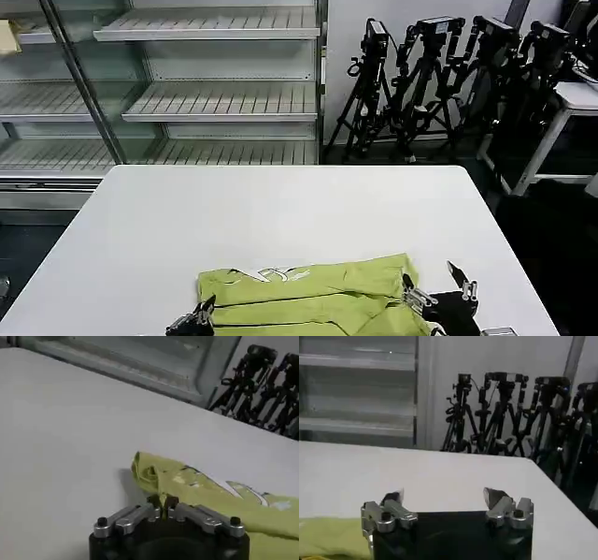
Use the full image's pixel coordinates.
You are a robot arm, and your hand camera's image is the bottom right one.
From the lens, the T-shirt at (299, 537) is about 0.30 metres away.
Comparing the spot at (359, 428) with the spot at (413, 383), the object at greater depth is the spot at (413, 383).
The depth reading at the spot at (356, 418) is 1.34 metres.
